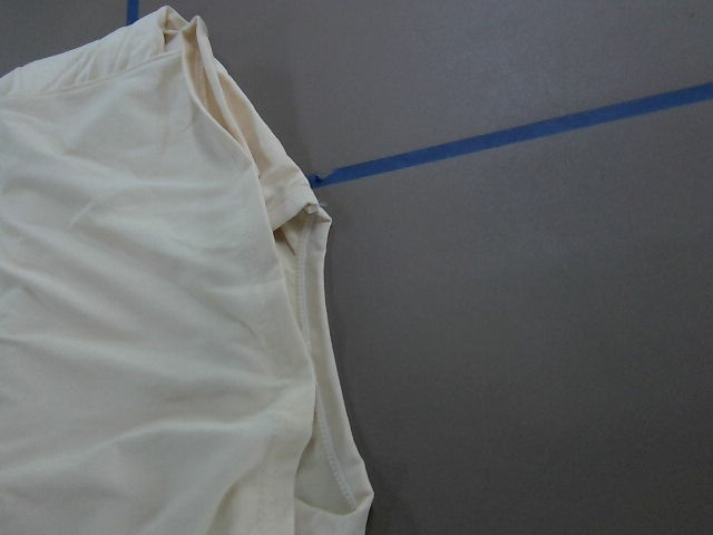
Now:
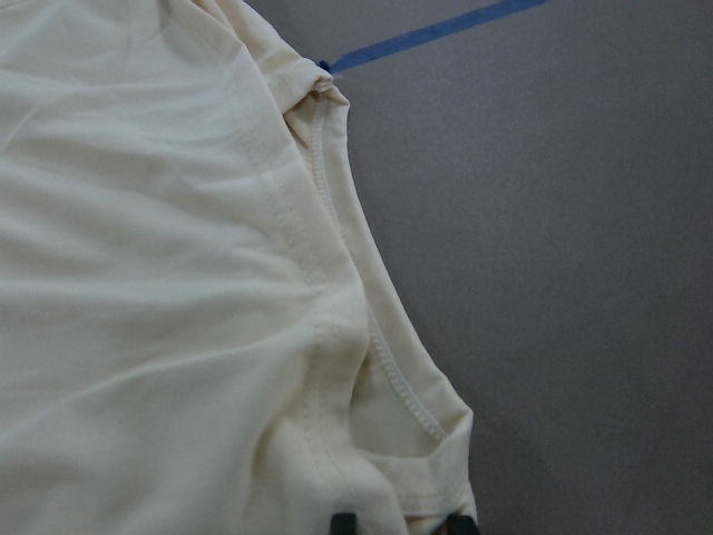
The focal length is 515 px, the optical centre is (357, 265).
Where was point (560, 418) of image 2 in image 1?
[433, 503]
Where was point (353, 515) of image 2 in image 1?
out of view
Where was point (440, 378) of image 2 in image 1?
[359, 462]
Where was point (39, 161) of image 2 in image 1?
[95, 244]
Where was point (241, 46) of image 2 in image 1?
[251, 163]
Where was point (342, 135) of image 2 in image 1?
[322, 249]
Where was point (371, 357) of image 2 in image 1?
[316, 437]
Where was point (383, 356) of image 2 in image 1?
[324, 437]
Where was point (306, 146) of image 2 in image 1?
[294, 253]
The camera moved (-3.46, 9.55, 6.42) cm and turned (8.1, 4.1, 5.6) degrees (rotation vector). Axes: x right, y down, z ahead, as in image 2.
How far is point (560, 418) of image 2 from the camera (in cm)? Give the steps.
Same point in image 1: (433, 503)
Lens distortion: small
Without the rotation = (433, 503) rotated by (-8.1, -4.1, -5.6) degrees = (428, 587)
Parallax in y = 587 - 418 = 169 px
Pixels from centre = 587 - 265 = 322 px
Depth = (focal length × move down - pixels from centre × move ahead) / parallax = (515 × 9.55 - 322 × 6.42) / 169 = (4918.25 - 2067.24) / 169 = 2851.01 / 169 = 16.9 cm
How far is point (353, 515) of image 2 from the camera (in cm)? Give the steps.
Same point in image 1: out of view, so can't triangulate
Depth by eye ≈ 15.2 cm
